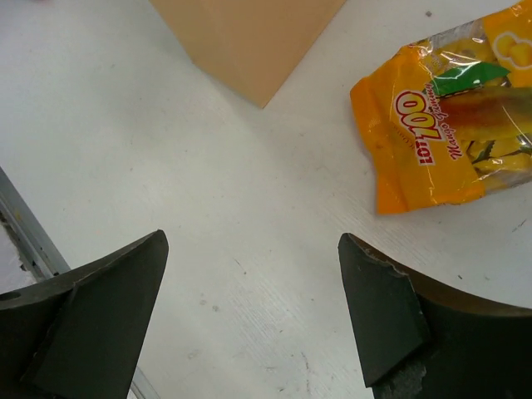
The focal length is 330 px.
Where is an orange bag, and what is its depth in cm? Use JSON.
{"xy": [449, 124], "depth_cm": 25.8}
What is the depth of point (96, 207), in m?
0.39
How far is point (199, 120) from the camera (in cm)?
37.5
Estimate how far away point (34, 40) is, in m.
0.45
